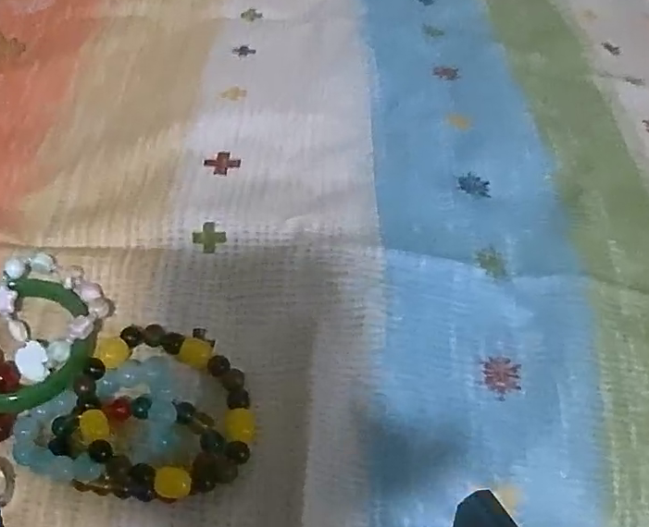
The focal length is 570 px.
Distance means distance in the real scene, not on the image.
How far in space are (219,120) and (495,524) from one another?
0.936 ft

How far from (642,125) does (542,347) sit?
25.4 cm

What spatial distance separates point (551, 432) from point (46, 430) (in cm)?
22.3

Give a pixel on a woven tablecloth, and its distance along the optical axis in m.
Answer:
(472, 205), 0.308 m

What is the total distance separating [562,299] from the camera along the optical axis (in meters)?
0.278

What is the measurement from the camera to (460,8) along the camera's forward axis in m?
0.453

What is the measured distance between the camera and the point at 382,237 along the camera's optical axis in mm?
286

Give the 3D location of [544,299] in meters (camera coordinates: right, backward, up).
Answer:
(0.113, -0.276, -0.015)

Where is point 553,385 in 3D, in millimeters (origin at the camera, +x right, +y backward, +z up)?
(109, -249, -53)

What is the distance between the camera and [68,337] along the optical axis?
0.238 m

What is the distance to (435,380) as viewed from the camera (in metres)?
0.243

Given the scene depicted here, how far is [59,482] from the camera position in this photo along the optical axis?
20.1 centimetres

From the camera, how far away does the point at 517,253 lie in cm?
29.1

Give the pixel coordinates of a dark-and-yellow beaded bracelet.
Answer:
(184, 428)

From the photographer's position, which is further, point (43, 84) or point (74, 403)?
point (43, 84)

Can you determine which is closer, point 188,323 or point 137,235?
point 188,323

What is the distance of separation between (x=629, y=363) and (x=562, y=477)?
78 mm

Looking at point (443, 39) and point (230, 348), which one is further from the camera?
point (443, 39)

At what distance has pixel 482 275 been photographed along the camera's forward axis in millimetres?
278
